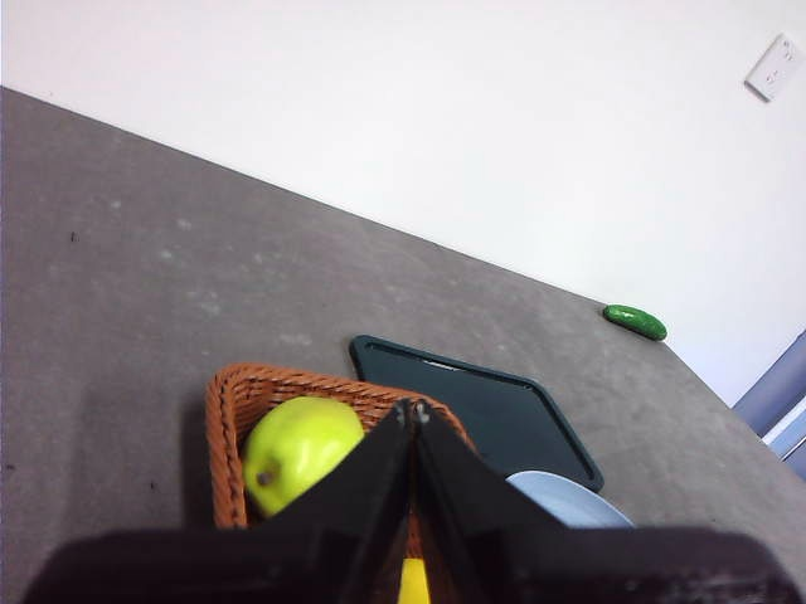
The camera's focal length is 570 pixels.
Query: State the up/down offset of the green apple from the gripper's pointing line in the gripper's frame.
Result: 11.5cm down.
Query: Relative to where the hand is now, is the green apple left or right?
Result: Left.
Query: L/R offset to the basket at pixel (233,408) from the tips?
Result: 10.4cm left.
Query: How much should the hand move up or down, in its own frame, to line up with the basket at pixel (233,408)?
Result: 10.3cm down.
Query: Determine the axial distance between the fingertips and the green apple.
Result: 14.7cm.
